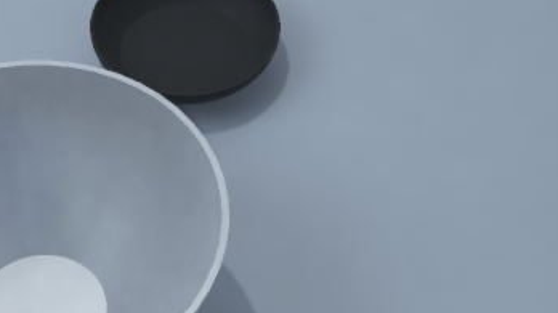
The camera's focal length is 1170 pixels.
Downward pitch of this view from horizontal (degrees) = 51
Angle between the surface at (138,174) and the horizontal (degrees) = 56
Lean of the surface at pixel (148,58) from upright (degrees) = 90
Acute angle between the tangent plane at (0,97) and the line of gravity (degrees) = 22
